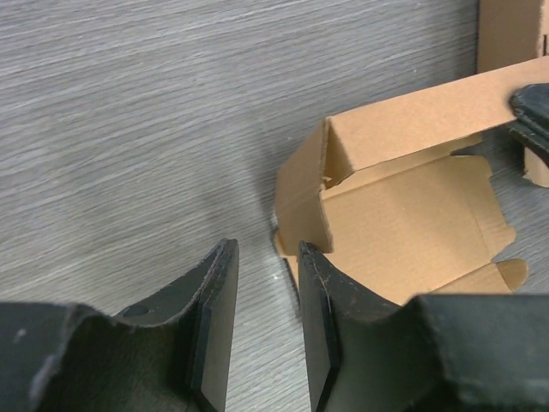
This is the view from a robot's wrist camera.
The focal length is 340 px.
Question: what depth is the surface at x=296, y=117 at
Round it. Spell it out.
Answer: twenty-one centimetres

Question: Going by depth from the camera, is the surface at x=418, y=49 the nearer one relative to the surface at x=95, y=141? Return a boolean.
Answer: false

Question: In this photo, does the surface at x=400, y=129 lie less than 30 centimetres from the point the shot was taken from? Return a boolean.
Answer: true

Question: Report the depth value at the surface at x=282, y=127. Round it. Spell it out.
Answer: twenty-one centimetres

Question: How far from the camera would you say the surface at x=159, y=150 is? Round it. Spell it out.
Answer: nineteen centimetres

